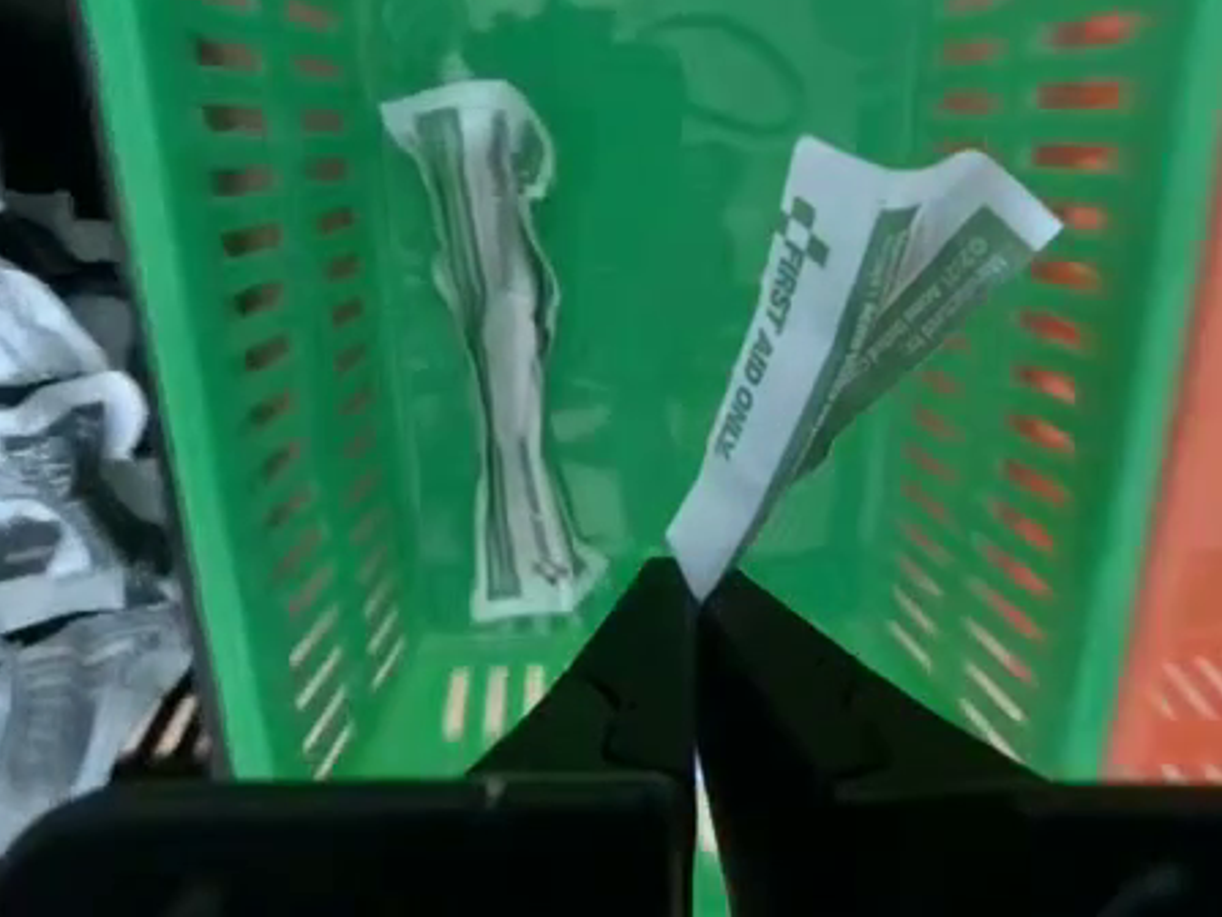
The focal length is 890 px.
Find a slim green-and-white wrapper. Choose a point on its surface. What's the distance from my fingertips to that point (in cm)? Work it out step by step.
Where the fingertips would meet: at (684, 589), depth ≈ 11.0 cm
Slim green-and-white wrapper: at (470, 129), depth ≈ 13.5 cm
Ahead = object depth - fingertip depth = 13.5 - 11.0 = 2.5 cm
Right of the fingertips ≈ -3.0 cm
Down from the fingertips ≈ -6.6 cm
Distance = sqrt(ahead^2 + right^2 + down^2) = sqrt(2.5^2 + (-3.0)^2 + (-6.6)^2) = 7.7 cm
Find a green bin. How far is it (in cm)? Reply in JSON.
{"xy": [688, 45], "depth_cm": 13.4}
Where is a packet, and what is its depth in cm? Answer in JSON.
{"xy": [53, 713], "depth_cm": 13.8}
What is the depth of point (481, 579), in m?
0.162
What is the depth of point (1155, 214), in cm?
9.3
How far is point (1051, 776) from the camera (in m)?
0.118
